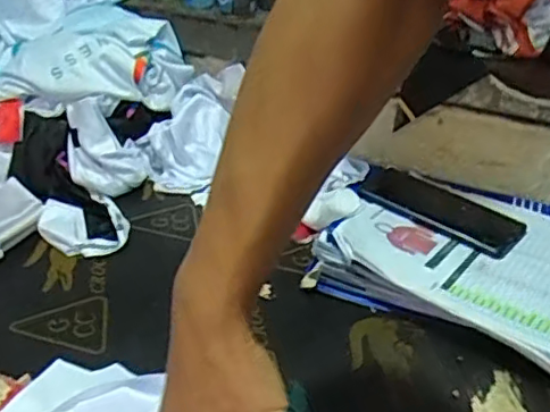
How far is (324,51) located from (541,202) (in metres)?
0.523

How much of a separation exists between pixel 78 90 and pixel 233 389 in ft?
1.726

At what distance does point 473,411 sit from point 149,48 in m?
0.548

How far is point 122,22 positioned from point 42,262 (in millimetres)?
325

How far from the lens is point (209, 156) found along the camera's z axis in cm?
83.1

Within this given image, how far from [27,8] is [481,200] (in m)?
0.593

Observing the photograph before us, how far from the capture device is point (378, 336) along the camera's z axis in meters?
0.612

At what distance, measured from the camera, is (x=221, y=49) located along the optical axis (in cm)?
84.0

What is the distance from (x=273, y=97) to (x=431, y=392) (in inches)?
12.53

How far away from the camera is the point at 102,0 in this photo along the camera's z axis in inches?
33.54

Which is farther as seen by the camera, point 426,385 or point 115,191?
point 115,191

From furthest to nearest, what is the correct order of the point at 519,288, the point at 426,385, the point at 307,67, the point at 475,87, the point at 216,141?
the point at 216,141 > the point at 475,87 > the point at 519,288 > the point at 426,385 > the point at 307,67

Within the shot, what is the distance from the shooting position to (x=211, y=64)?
849 mm

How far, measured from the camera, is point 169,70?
0.827 metres

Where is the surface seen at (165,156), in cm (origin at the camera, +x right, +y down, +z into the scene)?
(-13.6, -6.1, 81.7)

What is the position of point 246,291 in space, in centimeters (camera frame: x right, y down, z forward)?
(-1.6, 4.6, 35.7)

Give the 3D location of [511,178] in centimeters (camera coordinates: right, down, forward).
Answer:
(26.9, -3.0, 79.3)

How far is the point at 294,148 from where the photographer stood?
359 mm

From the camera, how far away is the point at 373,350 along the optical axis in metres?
0.595

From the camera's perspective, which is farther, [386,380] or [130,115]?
[130,115]

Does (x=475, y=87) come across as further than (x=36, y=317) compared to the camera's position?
Yes

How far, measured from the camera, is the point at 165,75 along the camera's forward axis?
2.710 feet

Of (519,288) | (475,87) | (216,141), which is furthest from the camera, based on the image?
(216,141)
